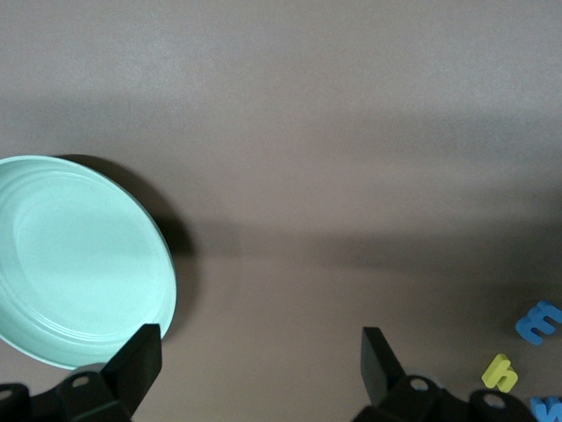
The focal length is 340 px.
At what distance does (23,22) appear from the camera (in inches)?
9.80

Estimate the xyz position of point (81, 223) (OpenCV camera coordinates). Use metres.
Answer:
(-0.175, 0.008, 0.292)

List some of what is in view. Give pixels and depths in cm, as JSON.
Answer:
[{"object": "green plate", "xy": [78, 265], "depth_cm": 30.6}]

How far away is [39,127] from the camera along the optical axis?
273 mm

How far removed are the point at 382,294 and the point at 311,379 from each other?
0.114 m

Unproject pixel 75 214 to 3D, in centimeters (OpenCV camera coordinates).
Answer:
(-17.8, 0.0, 29.0)

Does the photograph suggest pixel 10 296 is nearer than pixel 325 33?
No

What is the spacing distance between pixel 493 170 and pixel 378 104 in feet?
0.332

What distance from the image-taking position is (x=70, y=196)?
0.933 feet

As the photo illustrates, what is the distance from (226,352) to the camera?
12.89 inches

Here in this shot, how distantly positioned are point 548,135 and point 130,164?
0.318 metres

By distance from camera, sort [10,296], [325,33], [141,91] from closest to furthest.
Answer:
1. [325,33]
2. [141,91]
3. [10,296]

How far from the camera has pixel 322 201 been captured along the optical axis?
0.273 metres

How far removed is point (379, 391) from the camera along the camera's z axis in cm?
12.1

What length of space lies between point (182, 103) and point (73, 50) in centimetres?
8.9

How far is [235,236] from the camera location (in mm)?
288

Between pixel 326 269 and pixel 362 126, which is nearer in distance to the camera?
pixel 362 126

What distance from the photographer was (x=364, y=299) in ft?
0.976
